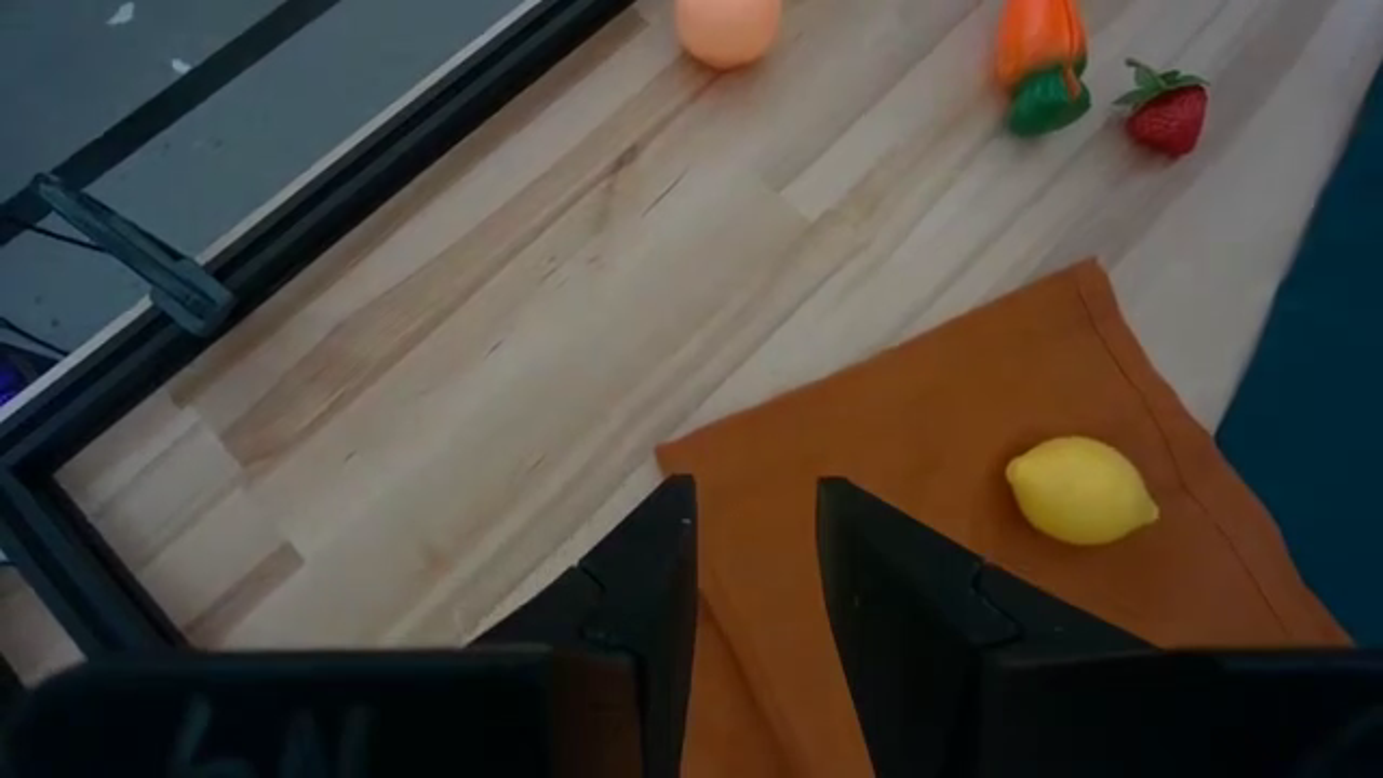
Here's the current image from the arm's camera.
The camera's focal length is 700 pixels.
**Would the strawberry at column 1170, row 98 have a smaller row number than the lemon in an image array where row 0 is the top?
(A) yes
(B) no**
A

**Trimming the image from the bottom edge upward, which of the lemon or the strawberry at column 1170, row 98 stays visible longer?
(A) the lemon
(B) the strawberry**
B

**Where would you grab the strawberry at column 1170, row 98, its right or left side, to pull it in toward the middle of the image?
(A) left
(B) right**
A

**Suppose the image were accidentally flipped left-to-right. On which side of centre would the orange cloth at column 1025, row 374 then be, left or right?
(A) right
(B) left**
B

